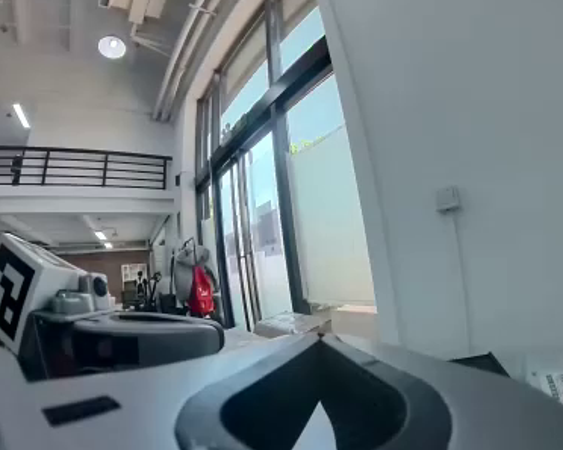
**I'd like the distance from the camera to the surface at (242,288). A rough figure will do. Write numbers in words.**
Two hundred fifty-six centimetres.

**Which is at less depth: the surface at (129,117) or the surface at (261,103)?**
The surface at (261,103).

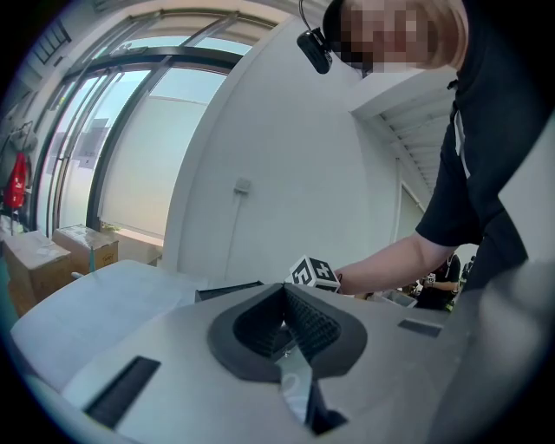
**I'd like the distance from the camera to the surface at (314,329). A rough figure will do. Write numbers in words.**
Six centimetres.

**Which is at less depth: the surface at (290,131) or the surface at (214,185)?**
The surface at (214,185).

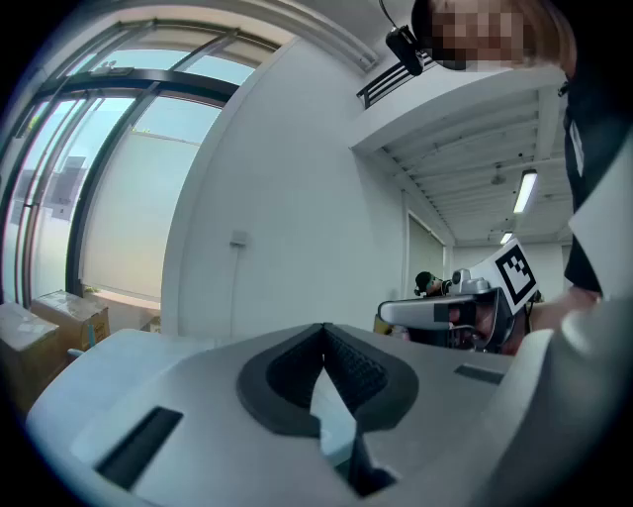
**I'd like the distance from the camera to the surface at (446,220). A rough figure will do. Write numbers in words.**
Three hundred forty-three centimetres.

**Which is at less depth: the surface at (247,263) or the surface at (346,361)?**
The surface at (346,361).

